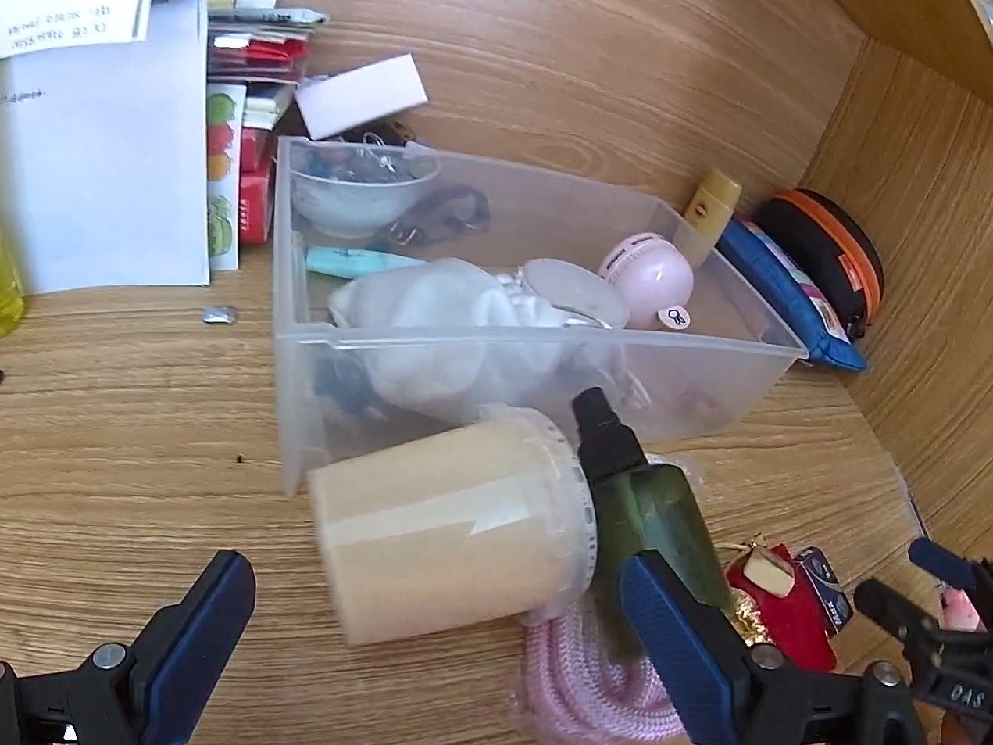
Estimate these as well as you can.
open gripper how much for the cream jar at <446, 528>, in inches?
2.7 inches.
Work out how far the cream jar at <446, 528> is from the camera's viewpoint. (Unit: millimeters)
113 millimeters.
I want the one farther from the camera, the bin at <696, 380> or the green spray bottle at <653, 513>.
The bin.
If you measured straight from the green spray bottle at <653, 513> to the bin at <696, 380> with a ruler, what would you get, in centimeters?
9.4 centimeters.
